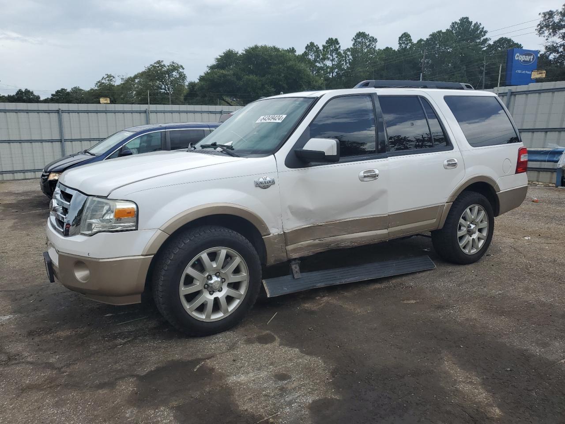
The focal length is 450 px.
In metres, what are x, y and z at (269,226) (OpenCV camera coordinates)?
(-0.11, 0.12, 3.83)

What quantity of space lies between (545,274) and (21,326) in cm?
525

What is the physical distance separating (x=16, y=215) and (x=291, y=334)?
760 cm

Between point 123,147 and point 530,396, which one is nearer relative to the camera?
point 530,396

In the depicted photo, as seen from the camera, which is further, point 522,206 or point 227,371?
point 522,206

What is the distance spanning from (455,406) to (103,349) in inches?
99.2

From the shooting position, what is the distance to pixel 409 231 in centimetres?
472

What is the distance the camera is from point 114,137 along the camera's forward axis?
31.4ft

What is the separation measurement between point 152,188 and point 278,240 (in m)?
1.17

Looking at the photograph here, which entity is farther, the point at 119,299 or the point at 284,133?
the point at 284,133

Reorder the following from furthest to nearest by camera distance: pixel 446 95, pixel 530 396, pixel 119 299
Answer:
pixel 446 95 > pixel 119 299 > pixel 530 396

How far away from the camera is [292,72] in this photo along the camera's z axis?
6994 centimetres

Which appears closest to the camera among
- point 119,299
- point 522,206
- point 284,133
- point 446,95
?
point 119,299

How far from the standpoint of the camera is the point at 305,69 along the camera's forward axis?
71000mm

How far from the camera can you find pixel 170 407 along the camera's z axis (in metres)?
2.74

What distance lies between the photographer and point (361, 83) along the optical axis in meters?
4.67

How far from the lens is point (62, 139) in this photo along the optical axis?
15.9 meters

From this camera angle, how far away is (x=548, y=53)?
203ft

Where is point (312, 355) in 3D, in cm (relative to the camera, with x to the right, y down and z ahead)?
(22, 105, 333)

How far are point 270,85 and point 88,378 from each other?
229 ft

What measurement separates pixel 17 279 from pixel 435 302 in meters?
4.50

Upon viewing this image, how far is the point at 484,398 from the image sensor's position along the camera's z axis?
2.79 meters

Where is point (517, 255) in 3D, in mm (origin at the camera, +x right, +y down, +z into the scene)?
(2951, 539, 5695)
